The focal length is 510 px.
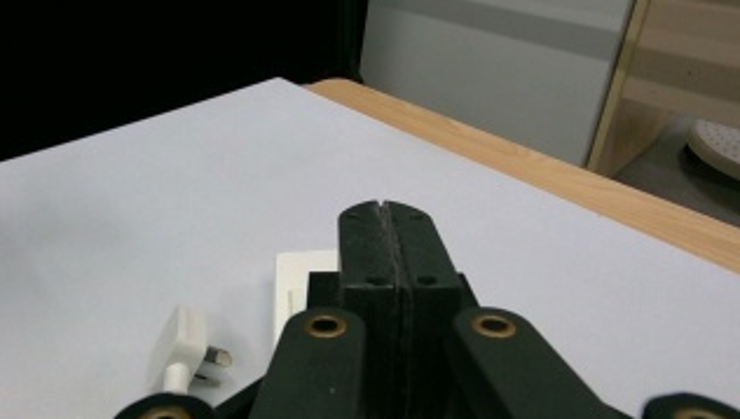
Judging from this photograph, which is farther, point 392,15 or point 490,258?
point 392,15

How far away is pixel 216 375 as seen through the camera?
26.2cm

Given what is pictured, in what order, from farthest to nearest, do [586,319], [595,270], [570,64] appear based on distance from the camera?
[570,64] > [595,270] > [586,319]

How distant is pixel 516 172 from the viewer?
19.07 inches

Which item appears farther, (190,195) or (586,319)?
(190,195)

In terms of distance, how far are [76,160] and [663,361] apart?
0.47 meters

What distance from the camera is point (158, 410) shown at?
5.6cm

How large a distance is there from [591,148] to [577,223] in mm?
1188

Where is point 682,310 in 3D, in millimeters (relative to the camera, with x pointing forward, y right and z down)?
(316, 187, 60)

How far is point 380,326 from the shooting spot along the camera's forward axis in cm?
7.7

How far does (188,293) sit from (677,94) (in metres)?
1.34

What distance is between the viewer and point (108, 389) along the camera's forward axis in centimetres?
25.2

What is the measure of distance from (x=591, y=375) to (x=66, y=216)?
1.219 feet

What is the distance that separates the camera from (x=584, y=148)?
1467mm

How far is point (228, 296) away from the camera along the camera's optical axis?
0.31m

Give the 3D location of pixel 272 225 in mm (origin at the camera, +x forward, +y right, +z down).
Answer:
(374, -72, 12)

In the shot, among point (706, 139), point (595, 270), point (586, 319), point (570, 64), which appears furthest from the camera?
point (706, 139)

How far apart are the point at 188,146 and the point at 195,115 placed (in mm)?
71

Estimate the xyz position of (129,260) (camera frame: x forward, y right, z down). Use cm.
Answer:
(33.5, -16.3, 3.5)

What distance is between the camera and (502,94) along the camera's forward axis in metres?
1.55

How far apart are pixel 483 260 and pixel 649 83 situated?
3.922 feet

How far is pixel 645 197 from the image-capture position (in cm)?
45.2
